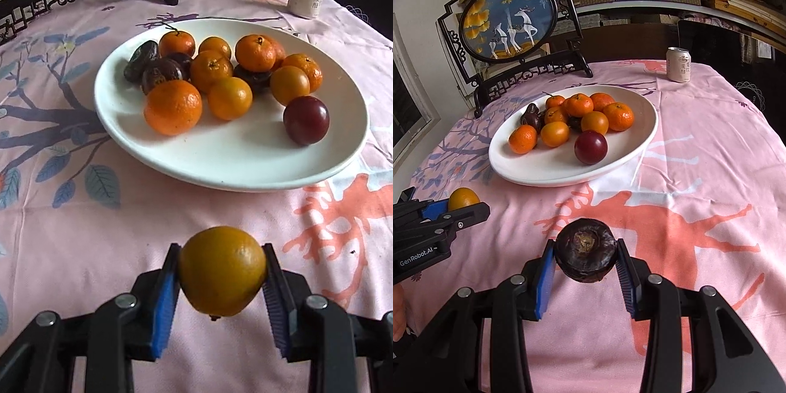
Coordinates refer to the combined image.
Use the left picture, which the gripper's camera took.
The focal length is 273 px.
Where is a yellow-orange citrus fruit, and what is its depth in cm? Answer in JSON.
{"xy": [222, 270], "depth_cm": 9.3}
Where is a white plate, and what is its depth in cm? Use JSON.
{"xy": [242, 170], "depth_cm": 20.0}
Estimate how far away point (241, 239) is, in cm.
10.3
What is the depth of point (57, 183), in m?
0.186
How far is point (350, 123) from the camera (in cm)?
22.3
